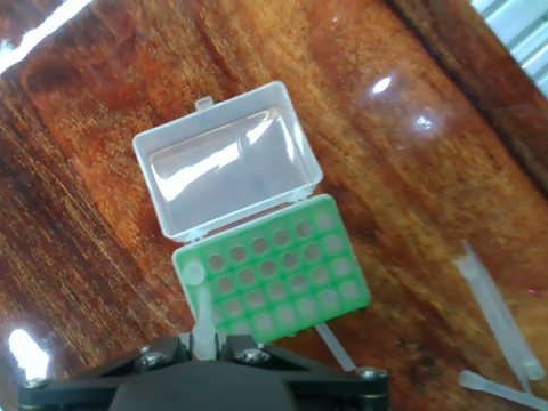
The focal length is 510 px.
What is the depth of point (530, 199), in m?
0.498
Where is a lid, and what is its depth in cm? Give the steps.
Position in the image: (227, 160)
Edge pixels: (149, 188), (301, 129)
Size in pixels = sqrt((301 - 149)**2 + (188 - 129)**2) = 163 px
Real size ~ 14.7 cm
Depth = focal length * real size / size in pixels = 510 * 14.7 / 163 = 46.0 cm
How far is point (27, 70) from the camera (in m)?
0.492
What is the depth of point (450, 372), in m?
0.498
